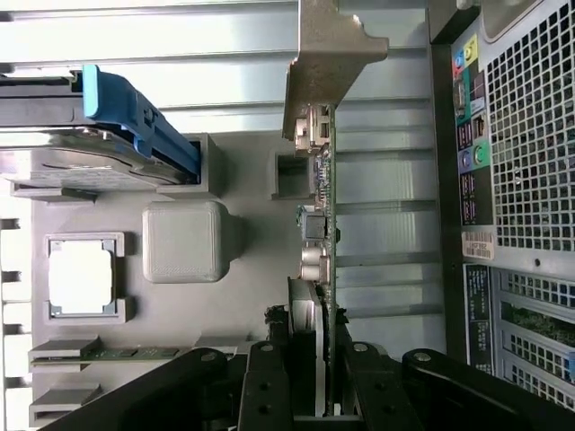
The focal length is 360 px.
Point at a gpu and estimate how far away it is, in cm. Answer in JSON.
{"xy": [329, 243], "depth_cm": 13.2}
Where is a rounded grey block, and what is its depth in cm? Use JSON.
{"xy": [184, 241], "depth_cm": 12.2}
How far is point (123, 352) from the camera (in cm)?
24.6
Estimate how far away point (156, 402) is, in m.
0.084
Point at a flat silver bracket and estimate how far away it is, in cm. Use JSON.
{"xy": [327, 53], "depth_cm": 9.4}
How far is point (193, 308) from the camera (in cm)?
26.1
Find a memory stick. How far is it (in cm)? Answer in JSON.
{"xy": [108, 354], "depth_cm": 24.6}
